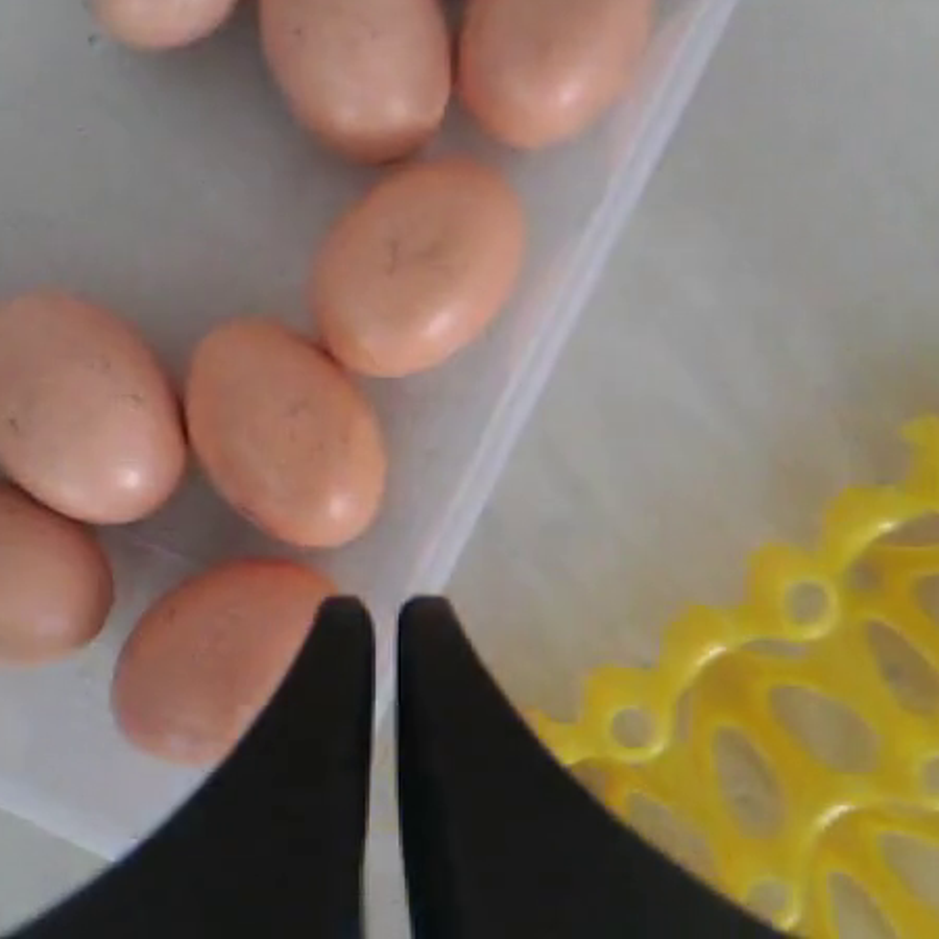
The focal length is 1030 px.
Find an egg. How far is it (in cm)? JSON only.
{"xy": [220, 658], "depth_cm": 22.9}
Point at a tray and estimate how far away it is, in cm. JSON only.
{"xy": [739, 658], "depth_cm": 27.8}
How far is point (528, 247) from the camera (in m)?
0.27
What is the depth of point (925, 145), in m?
0.28
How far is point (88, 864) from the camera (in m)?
0.28
